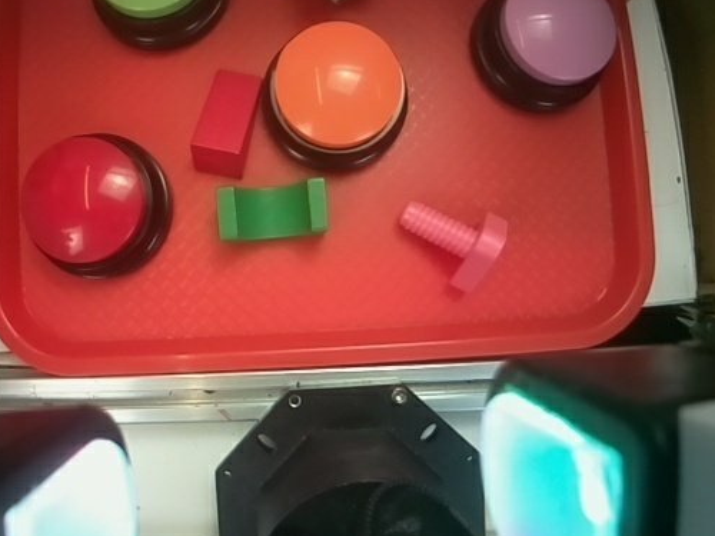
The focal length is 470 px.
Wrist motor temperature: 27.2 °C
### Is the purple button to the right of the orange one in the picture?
Yes, the purple button is to the right of the orange one.

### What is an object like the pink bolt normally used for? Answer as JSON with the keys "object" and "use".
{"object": "pink bolt", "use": "fastening parts together"}

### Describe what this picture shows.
A red tray holds several round colourful buttons, a red block, a green block with a curved cutout and a pink toy bolt, with parts of a gripper visible at the bottom.

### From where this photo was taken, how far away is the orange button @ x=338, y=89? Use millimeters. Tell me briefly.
278 millimetres, roughly.

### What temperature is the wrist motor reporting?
The wrist motor is reporting 27.2 °C.

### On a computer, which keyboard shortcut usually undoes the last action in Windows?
Ctrl+Z

